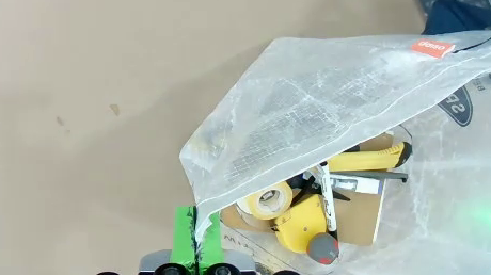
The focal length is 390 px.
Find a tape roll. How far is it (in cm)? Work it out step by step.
Position in the image: (267, 204)
Edge pixels: (246, 213), (292, 194)
Apparent size = sqrt((292 - 246)^2 + (213 - 194)^2) = 50 px
Physical size: about 4.8 cm
Distance from the camera = focal length * physical size / apparent size = 390 * 4.8 / 50 = 37.4 cm
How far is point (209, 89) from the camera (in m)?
0.417
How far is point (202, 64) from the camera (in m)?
0.412
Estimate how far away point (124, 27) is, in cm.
39.2
